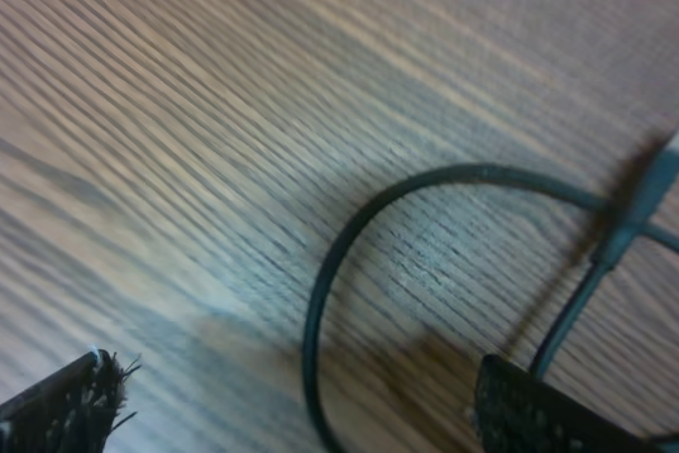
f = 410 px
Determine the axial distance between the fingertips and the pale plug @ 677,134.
2.4 in more.
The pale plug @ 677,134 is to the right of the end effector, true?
yep
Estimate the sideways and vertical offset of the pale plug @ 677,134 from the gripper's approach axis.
Shift 4.8 in to the right and 1.7 in up.
